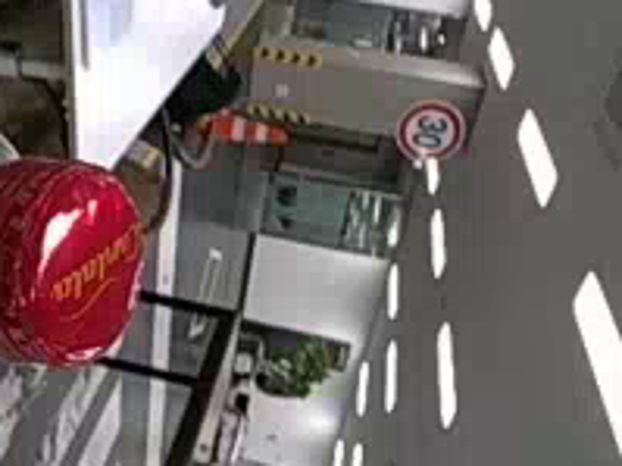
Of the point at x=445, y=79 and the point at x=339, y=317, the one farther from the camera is the point at x=339, y=317.
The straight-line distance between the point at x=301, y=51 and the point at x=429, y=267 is 306 cm.
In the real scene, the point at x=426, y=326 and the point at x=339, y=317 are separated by 231 cm, point to point.
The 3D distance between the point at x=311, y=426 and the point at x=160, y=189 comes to 901 cm.
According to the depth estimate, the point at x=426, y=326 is 833 cm from the camera.
